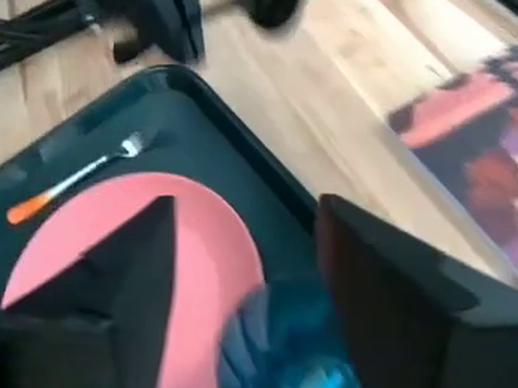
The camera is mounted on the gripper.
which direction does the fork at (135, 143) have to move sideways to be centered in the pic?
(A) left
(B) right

(B) right

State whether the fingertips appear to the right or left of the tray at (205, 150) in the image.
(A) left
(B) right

(B) right

